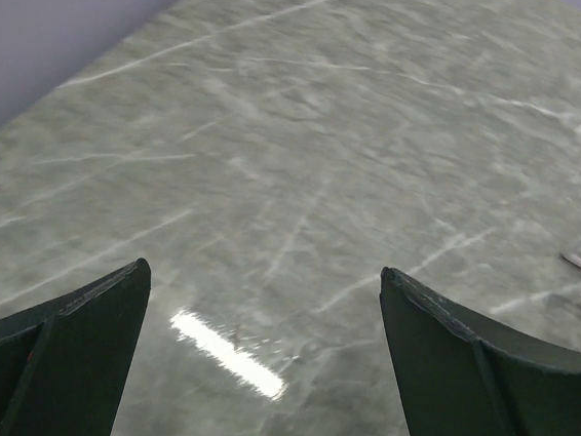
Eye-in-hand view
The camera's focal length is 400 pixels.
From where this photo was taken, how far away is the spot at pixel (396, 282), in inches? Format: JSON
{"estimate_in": 5.1}
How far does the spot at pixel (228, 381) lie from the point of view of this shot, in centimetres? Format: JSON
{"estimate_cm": 19.6}
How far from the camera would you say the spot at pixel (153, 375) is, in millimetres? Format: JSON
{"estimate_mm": 192}
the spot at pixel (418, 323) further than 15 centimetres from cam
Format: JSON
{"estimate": false}
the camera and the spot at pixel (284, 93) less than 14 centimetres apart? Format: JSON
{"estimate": false}
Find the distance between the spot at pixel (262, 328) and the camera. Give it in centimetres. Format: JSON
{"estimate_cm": 21.1}
